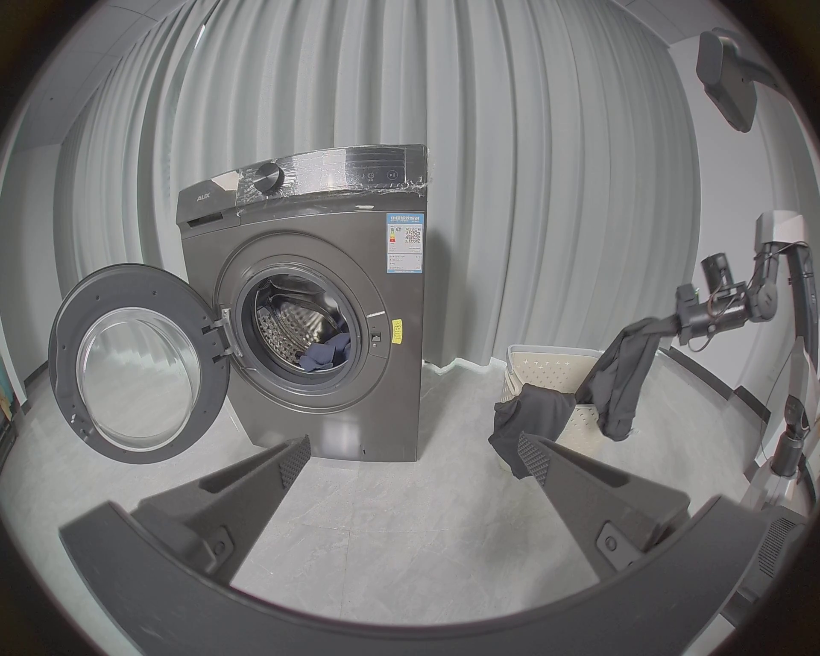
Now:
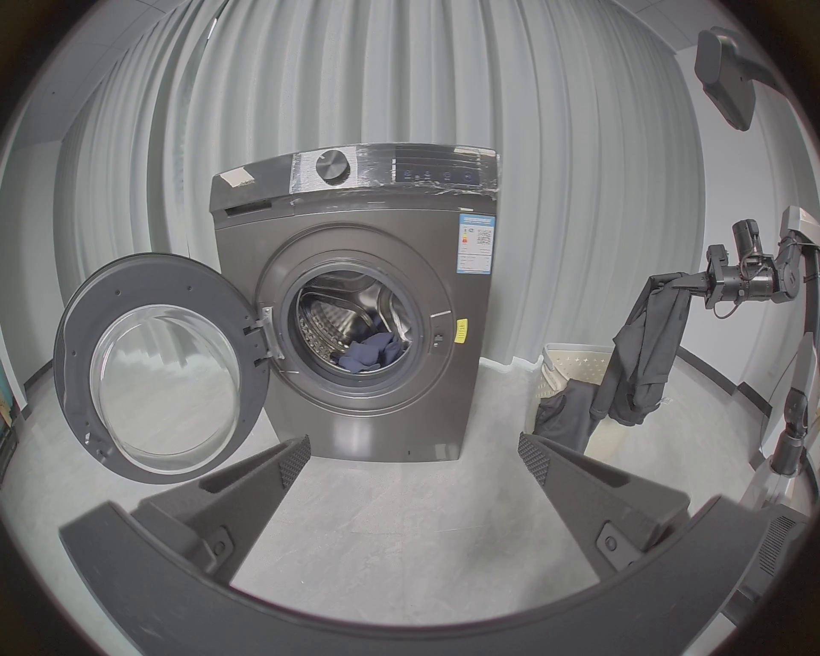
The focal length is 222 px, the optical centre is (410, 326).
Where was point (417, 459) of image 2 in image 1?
[375, 459]
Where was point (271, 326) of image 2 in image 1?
[230, 326]
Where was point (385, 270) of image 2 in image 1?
[320, 273]
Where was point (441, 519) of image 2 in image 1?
[391, 520]
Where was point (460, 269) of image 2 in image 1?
[390, 269]
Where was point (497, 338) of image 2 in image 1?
[473, 338]
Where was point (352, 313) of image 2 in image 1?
[319, 314]
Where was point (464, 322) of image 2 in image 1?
[399, 322]
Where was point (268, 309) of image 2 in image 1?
[226, 310]
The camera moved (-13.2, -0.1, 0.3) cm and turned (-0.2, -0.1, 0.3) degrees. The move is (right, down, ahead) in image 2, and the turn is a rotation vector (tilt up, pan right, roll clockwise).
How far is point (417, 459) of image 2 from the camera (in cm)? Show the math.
Match in image 1: (375, 459)
Lens distortion: too large to triangulate
Depth: about 63.8 cm
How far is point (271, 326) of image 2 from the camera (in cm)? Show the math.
Match in image 1: (230, 326)
Lens distortion: too large to triangulate
Depth: about 46.0 cm
